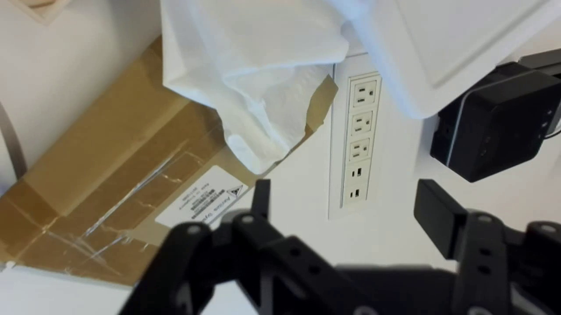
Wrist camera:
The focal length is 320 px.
Let me know the depth of the cardboard box at pixel (123, 174).
Answer: Close to 0.242 metres.
Checking: how far is the spot at pixel (271, 235) from my camera right now?
Answer: The camera is 0.108 metres from the spot at pixel (271, 235).
Estimate the camera's range to the spot at pixel (377, 53).
Answer: Around 0.209 metres.
Report the depth value at the power outlets at pixel (362, 123).
Answer: The depth is 0.383 metres.
